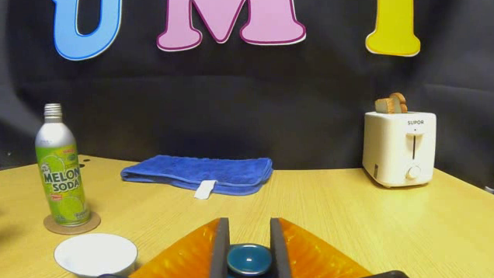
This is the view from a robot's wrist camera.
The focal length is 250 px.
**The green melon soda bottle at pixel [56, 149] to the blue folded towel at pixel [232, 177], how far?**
15.1 inches.

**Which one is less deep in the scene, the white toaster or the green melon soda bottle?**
The green melon soda bottle.

